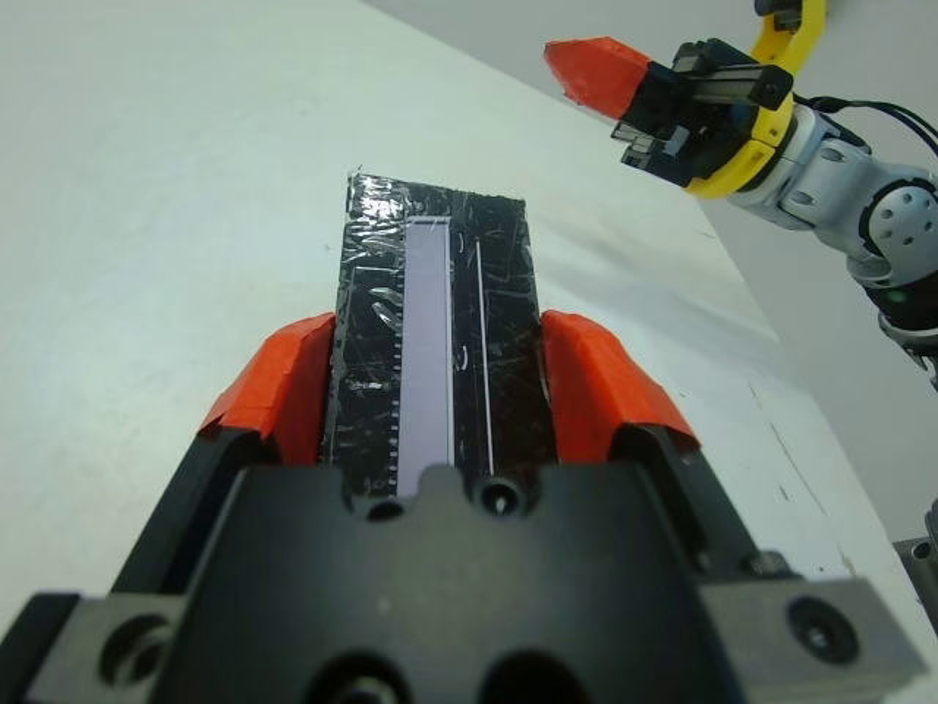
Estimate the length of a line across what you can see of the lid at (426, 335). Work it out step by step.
Actual size ≈ 5.5 cm
Opposite edges: (334, 335), (540, 335)
Size in the image = 540 - 334 = 206 px
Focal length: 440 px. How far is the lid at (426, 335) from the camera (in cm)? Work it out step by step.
Distance = focal length * actual size / size in the image = 440 * 5.5 / 206 = 11.7 cm
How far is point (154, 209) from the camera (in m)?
0.201
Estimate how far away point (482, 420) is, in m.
0.107
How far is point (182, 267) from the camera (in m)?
0.182
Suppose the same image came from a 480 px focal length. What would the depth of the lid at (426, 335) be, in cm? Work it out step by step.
Distance = focal length * actual size / size in the image = 480 * 5.5 / 206 = 12.8 cm
